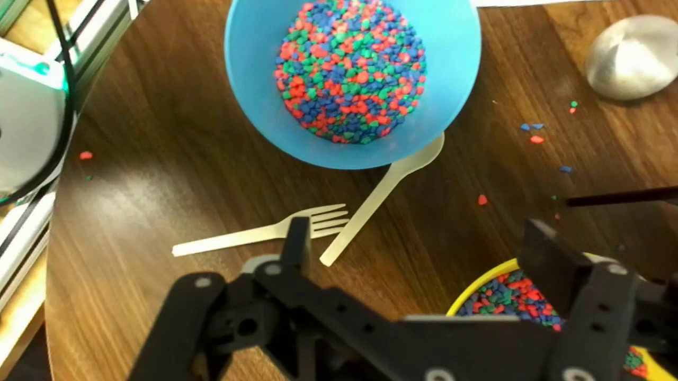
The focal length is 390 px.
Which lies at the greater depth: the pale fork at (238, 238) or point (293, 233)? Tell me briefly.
The more distant is the pale fork at (238, 238).

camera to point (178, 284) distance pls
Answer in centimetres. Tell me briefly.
The depth is 10.7 centimetres.

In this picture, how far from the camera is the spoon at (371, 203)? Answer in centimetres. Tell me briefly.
Somewhere near 32.1 centimetres.

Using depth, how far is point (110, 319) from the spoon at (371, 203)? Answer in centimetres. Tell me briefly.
approx 24.0 centimetres

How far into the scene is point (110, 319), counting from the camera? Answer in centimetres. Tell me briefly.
That's 32.8 centimetres.

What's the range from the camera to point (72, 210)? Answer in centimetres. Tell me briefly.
Estimated at 33.2 centimetres.

